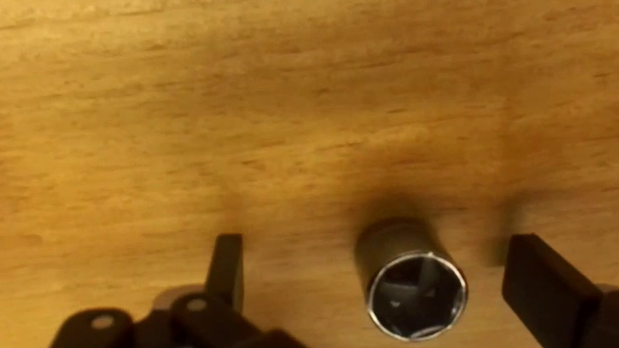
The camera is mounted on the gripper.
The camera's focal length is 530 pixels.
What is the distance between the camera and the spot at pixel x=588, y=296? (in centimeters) 12.8cm
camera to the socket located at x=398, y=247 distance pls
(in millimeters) 147mm
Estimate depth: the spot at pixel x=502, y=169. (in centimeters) 16.3cm
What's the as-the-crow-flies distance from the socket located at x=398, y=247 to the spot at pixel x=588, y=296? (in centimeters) 4.6cm
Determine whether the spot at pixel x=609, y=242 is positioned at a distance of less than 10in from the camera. yes
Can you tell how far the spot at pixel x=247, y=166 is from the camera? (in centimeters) 16.2cm
